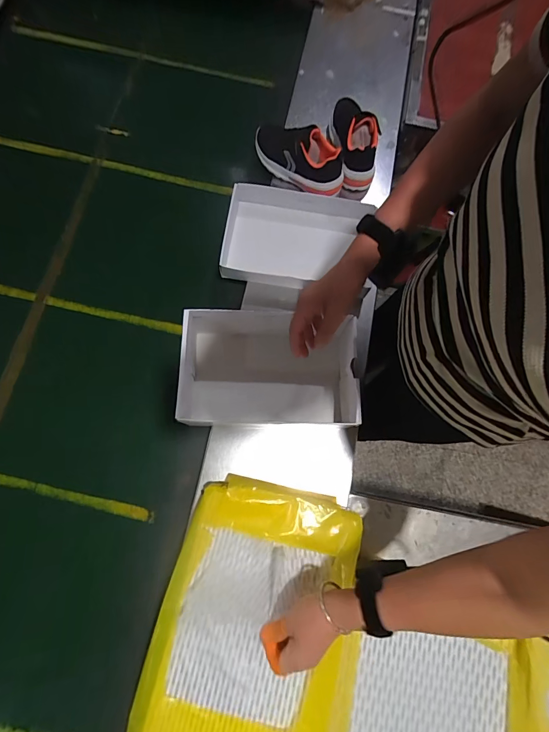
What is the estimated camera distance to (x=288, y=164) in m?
0.738

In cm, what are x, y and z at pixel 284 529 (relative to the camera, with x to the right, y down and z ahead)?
(1.6, 25.3, 53.7)

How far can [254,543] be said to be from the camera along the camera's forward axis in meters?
0.552

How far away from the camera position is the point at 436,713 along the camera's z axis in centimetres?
53.0

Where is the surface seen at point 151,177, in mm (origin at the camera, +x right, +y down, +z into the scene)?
(-285, -436, 802)

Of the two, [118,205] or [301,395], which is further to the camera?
[118,205]

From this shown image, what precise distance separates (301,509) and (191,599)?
0.680ft

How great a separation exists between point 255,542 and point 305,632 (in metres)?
0.138

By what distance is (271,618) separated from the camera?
0.496 meters

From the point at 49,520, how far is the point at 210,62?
1.329 m

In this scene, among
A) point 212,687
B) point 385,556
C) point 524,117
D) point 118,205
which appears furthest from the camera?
point 118,205

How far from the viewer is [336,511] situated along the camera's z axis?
0.565 m

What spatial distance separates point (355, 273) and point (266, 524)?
393 millimetres

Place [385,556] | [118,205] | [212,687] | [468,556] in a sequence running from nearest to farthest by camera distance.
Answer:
1. [468,556]
2. [212,687]
3. [385,556]
4. [118,205]

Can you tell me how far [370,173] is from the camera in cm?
74.8

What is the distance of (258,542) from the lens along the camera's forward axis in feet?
1.813

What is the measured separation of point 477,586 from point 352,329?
1.210 ft

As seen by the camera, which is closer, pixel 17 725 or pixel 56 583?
pixel 17 725

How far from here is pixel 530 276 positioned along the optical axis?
0.251m

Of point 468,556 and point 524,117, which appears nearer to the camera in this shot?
point 524,117

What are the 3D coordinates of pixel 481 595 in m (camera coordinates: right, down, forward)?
(0.196, 0.218, 0.329)

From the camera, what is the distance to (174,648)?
509 mm

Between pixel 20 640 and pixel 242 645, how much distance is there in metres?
0.406
